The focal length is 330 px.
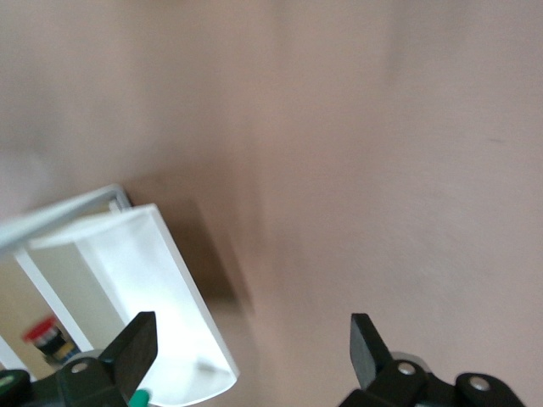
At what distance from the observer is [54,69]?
0.442 m

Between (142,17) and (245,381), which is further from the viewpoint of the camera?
(245,381)

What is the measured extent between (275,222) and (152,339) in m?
0.256

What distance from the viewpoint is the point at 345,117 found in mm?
305

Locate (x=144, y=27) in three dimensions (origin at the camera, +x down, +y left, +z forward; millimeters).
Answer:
(-196, 141, 356)

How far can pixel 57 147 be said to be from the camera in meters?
0.514

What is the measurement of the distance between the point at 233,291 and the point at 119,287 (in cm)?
15.9

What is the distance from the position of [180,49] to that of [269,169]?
6.25 inches

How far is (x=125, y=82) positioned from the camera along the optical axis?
0.400 meters

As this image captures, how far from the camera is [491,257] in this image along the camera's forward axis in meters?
0.302

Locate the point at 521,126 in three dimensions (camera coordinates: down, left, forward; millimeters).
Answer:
(-62, -190, 251)

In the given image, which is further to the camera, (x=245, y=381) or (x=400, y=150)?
(x=245, y=381)

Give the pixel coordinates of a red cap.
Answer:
(42, 332)

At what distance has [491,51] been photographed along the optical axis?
0.239 metres

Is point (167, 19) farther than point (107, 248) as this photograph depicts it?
No

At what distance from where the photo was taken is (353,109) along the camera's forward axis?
29.9 cm

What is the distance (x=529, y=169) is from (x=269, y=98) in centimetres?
23.3

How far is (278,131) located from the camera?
340 mm
